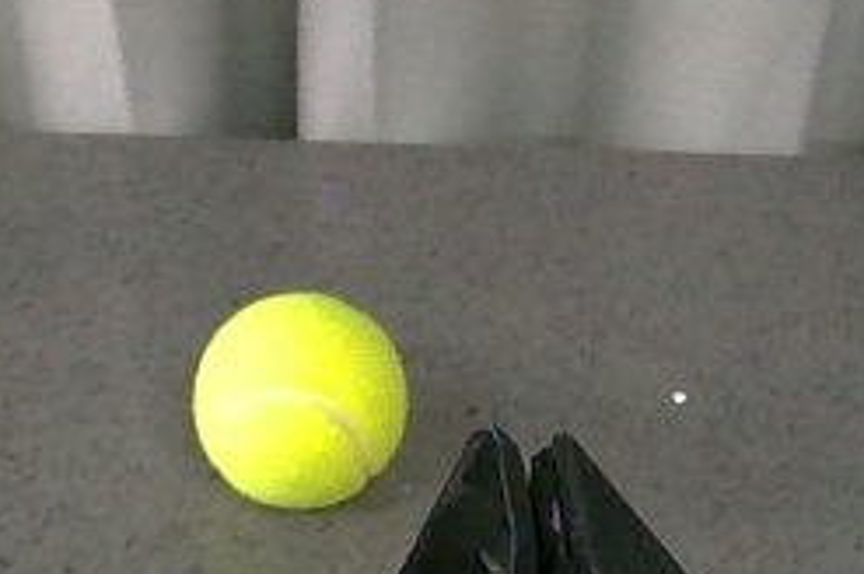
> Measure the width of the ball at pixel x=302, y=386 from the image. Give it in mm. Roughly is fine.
67
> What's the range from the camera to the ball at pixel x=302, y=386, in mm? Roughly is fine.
425
